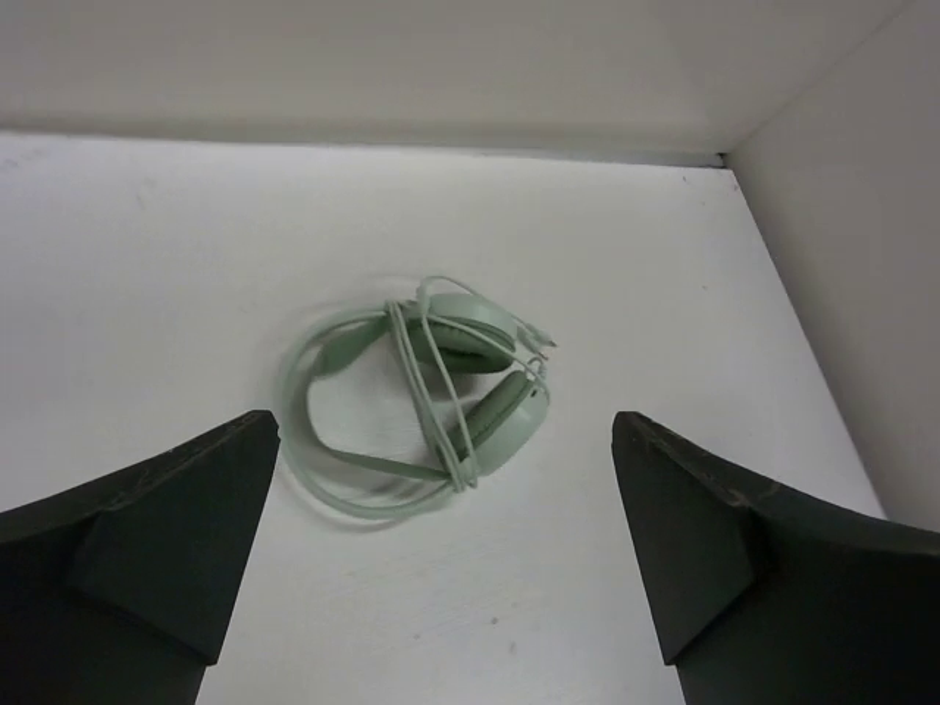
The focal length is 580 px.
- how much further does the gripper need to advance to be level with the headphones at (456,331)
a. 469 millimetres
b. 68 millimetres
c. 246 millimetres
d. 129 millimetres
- c.
